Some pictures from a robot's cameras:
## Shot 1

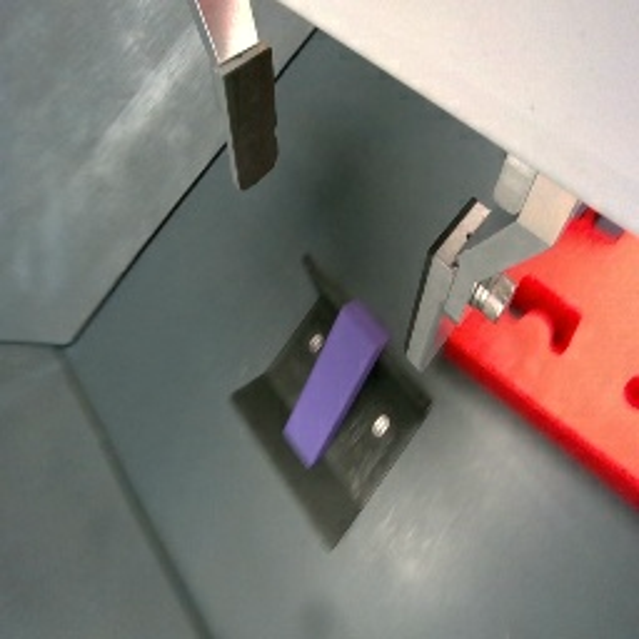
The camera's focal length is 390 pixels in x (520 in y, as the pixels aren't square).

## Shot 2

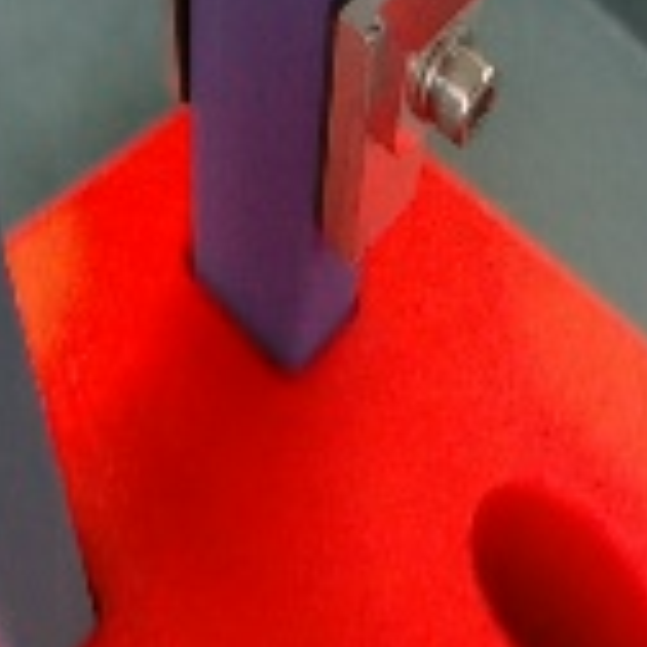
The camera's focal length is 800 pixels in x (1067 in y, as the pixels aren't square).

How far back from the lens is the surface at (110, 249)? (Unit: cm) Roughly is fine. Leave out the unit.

18

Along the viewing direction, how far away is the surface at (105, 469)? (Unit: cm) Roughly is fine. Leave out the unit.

15

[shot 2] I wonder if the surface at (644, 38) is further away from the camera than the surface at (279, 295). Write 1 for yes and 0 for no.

1

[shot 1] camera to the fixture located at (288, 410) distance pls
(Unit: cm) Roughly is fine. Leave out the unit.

33

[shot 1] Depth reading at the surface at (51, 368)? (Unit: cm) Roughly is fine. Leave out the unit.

39

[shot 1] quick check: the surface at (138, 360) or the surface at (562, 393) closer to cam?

surface at (562, 393)

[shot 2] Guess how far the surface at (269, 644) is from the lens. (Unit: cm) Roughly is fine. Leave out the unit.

14

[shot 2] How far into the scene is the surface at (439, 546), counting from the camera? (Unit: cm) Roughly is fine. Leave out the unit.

15

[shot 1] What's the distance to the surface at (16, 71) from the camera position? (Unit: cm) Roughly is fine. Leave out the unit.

34

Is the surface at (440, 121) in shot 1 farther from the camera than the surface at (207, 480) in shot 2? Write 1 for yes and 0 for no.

1

